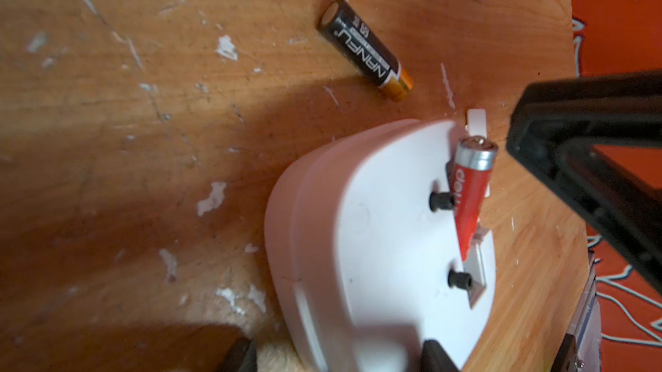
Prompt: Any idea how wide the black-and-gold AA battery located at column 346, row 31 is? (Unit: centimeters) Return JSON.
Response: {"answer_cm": 1.3}

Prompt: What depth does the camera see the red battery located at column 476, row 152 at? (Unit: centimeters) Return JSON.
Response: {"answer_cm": 10.2}

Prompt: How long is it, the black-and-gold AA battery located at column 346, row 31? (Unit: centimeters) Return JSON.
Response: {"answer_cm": 5.0}

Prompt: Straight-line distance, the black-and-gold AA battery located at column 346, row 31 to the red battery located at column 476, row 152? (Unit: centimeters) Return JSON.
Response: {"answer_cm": 6.4}

